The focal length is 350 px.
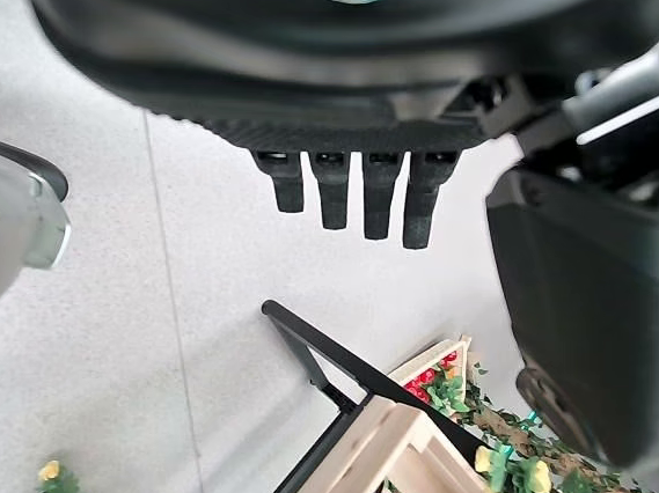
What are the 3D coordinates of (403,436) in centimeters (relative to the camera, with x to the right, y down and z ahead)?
(8.0, 20.3, 36.4)

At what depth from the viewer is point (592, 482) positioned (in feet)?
2.65

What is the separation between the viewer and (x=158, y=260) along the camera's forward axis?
530 mm

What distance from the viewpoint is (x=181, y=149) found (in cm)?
51.0

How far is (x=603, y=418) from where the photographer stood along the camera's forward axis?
0.07m

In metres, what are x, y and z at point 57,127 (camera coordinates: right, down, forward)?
(-0.305, -0.133, 0.420)

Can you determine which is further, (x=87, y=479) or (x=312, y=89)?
(x=87, y=479)

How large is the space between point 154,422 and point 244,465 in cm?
26.6

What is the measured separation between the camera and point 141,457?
594 mm

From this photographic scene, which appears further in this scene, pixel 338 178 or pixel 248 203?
pixel 248 203

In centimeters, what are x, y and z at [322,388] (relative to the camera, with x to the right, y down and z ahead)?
(-1.4, 31.6, 77.7)

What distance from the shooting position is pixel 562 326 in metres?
0.07

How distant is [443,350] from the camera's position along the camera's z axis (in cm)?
105.6

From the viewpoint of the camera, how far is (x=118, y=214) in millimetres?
484

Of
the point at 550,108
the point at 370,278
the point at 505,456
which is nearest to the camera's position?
the point at 550,108

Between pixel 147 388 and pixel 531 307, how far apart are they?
638 mm

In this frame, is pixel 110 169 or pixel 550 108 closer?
pixel 550 108

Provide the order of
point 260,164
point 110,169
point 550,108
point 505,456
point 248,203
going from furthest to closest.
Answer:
point 248,203
point 110,169
point 505,456
point 260,164
point 550,108

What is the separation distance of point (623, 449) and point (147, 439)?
2.285 feet

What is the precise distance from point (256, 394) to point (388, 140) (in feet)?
2.45

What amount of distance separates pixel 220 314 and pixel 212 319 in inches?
0.64

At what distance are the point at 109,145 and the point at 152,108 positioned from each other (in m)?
0.47

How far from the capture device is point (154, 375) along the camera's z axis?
574 mm
